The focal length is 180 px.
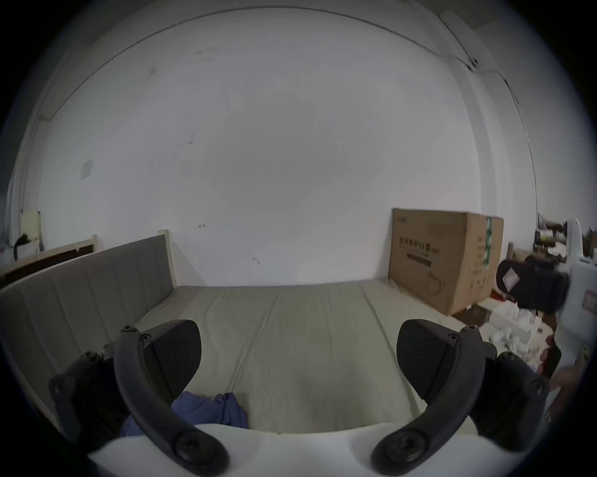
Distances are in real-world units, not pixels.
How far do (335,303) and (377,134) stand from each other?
113.2 centimetres

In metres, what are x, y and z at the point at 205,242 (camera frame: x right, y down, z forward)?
(-0.582, 0.021, 1.013)

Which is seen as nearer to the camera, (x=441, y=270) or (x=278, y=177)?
(x=441, y=270)

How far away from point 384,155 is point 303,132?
0.578 meters

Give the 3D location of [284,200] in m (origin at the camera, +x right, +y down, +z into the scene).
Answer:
(-0.086, -0.231, 1.034)

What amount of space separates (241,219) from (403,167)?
1182mm

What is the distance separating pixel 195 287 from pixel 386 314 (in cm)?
113.7

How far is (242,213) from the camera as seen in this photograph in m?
1.015

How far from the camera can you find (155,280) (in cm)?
75.8

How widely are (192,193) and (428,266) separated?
1452 millimetres

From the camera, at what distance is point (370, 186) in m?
1.081

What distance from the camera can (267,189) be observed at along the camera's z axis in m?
1.011

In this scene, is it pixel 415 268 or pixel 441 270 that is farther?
pixel 415 268

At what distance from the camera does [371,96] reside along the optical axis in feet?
3.110

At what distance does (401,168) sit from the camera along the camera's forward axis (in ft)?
3.542

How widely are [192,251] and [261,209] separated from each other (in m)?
0.526

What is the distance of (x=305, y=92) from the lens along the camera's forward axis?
0.910 m

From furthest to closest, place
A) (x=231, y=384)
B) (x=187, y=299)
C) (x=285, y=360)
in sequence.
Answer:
1. (x=187, y=299)
2. (x=285, y=360)
3. (x=231, y=384)

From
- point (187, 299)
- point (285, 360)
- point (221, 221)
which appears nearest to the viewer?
point (285, 360)

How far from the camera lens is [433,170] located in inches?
43.66

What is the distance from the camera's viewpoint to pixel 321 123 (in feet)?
3.177

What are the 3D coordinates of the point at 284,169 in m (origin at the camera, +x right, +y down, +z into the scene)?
(-0.084, -0.421, 1.002)

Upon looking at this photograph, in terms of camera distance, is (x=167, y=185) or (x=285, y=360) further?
(x=167, y=185)
